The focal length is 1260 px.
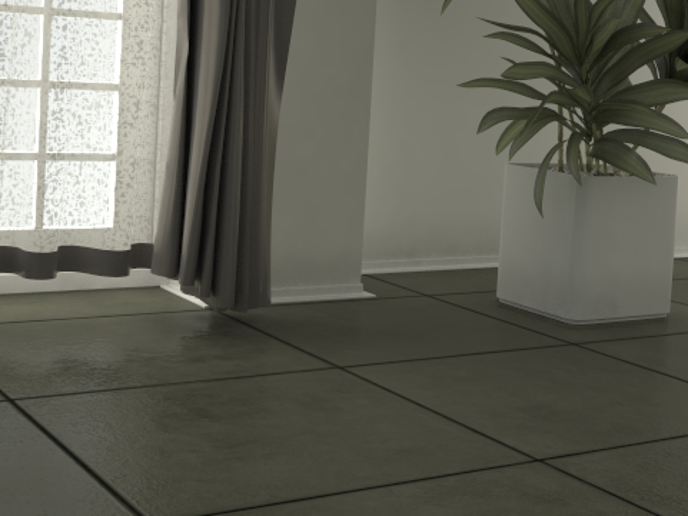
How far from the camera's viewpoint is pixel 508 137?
10.2 ft

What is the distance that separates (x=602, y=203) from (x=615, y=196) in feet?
0.14

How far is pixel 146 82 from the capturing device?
282cm

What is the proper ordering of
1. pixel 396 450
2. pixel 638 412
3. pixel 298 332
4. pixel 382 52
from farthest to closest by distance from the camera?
1. pixel 382 52
2. pixel 298 332
3. pixel 638 412
4. pixel 396 450

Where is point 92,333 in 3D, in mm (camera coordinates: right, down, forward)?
(-508, 151, 2663)

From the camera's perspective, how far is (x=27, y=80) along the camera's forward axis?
8.86ft

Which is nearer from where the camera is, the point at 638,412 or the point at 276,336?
the point at 638,412

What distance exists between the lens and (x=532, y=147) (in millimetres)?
3787

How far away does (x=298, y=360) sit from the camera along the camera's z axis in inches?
98.5

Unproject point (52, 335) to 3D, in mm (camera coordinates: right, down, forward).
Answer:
(-582, 151, 2635)

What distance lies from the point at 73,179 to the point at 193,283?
1.29 feet

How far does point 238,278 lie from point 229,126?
0.34 m

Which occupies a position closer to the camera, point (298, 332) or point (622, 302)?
point (298, 332)

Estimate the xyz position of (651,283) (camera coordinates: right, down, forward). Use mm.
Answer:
(751, 65, 3049)

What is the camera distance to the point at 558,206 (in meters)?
2.98

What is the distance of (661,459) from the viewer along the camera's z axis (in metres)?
1.96

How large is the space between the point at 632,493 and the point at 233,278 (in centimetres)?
109

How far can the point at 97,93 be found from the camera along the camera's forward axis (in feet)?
9.02

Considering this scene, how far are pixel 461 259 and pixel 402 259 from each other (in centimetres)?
20

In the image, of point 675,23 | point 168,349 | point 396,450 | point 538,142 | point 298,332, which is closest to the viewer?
point 396,450

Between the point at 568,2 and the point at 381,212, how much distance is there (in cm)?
96

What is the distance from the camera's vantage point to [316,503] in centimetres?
172

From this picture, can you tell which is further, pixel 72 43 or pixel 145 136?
pixel 145 136
